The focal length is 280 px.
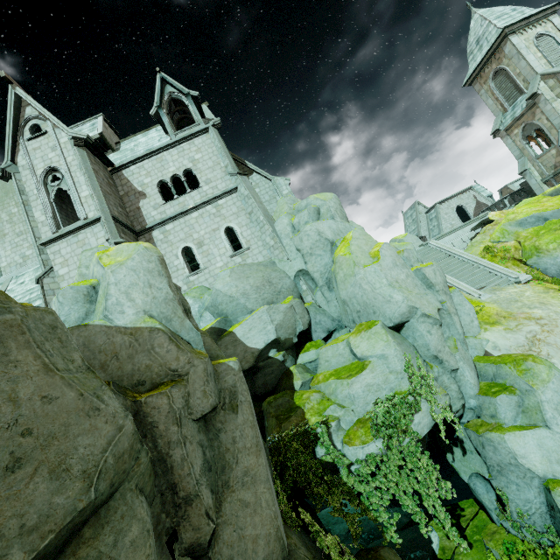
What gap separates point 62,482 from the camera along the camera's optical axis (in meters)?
3.15

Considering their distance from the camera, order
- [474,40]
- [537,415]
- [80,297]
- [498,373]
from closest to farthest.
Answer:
1. [80,297]
2. [537,415]
3. [498,373]
4. [474,40]

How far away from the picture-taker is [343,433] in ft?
31.9

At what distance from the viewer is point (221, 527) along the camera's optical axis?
5.67 meters

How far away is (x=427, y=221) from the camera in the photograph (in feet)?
151

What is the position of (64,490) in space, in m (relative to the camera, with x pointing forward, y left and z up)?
(3.12, 2.40, -2.34)

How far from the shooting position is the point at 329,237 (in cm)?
1567

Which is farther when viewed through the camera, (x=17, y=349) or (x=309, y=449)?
(x=309, y=449)

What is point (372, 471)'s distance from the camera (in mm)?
8945

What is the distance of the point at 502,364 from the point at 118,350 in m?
13.6

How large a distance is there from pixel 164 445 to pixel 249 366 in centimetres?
773

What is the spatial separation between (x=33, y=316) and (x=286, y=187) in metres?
20.3

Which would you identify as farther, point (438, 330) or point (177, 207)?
point (177, 207)

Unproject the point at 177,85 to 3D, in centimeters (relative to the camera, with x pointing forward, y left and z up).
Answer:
(2094, 769, 1456)

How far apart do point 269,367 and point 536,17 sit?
3664cm

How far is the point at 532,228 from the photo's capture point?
750 inches

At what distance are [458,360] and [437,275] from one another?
3.84 meters

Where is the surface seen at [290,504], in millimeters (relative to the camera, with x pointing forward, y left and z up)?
(9414, -338, -7546)

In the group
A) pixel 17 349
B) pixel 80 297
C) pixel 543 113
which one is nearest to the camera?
pixel 17 349

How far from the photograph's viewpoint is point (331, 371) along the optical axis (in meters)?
12.2

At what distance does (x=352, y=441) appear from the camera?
933 centimetres

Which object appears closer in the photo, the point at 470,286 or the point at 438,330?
the point at 438,330

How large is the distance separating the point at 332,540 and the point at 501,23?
39315 millimetres
